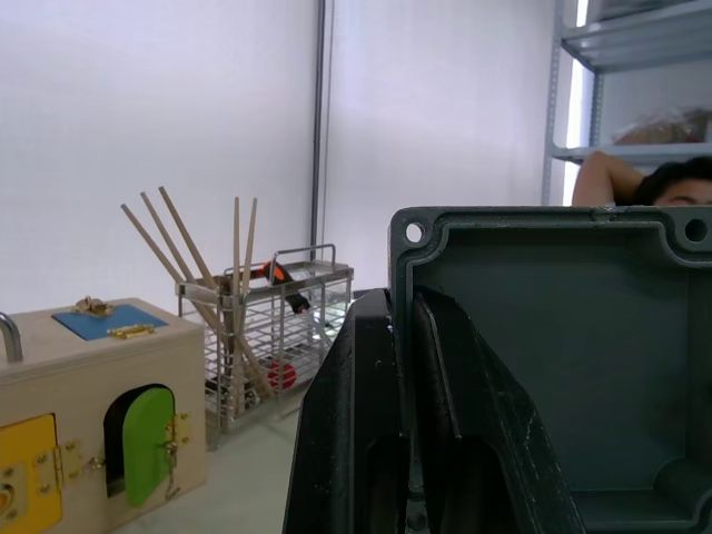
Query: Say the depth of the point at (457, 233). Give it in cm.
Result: 9.5
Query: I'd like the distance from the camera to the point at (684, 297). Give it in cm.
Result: 10.1
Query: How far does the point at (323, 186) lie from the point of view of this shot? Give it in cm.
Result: 101.8
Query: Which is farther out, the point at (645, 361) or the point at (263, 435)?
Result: point at (263, 435)
